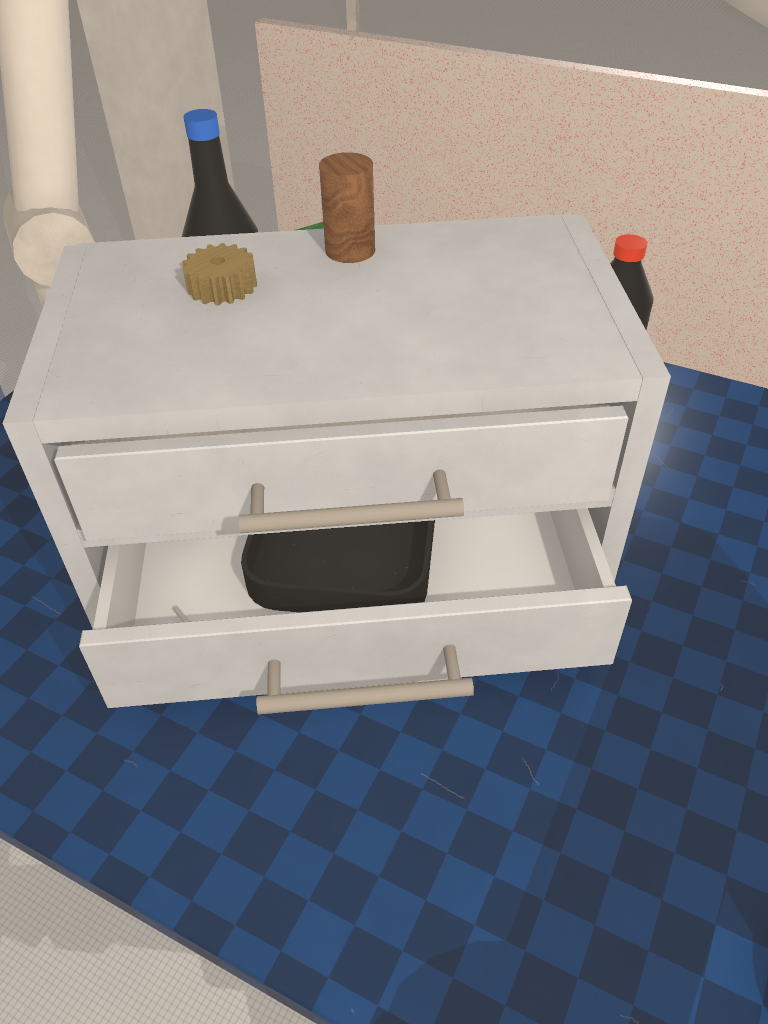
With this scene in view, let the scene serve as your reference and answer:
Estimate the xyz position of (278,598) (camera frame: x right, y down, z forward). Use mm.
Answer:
(-75, 61, 604)

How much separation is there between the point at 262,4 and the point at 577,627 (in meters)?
4.60

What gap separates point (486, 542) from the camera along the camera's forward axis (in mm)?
657

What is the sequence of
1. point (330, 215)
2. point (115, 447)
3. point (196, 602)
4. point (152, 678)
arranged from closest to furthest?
point (115, 447), point (152, 678), point (330, 215), point (196, 602)

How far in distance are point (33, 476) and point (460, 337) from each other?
27.6cm

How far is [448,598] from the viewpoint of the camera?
2.031ft

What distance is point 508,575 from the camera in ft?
2.08

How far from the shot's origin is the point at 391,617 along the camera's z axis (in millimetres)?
521

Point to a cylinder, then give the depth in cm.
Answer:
(348, 206), 57.4 cm

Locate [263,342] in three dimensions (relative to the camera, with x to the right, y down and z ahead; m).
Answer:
(-0.076, -0.107, 0.538)

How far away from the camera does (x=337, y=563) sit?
0.64m

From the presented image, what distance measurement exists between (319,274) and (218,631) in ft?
0.84

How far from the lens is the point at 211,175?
79.3 centimetres

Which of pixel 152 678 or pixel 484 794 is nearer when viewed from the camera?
pixel 152 678

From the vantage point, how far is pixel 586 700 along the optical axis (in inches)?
26.95

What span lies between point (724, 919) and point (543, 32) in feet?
13.62

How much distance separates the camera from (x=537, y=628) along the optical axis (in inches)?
21.29

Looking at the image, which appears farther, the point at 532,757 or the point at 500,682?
the point at 500,682
